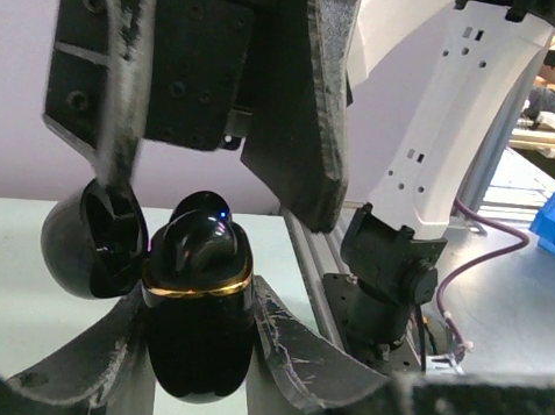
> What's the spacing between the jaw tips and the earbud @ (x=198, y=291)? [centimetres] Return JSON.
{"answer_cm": 5.8}
